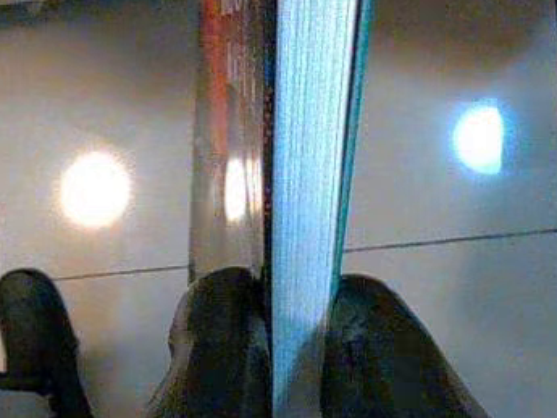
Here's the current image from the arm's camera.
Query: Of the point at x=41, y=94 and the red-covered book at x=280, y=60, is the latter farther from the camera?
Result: no
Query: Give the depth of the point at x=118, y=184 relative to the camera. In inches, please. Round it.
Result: approx. 25 inches
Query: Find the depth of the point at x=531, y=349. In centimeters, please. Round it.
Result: approx. 62 centimeters
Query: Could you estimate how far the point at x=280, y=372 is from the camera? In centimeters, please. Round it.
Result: approx. 9 centimeters
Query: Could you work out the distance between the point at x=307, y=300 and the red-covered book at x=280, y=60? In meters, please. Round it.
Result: approx. 0.03 meters
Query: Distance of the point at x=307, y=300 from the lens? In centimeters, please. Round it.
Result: approx. 9 centimeters
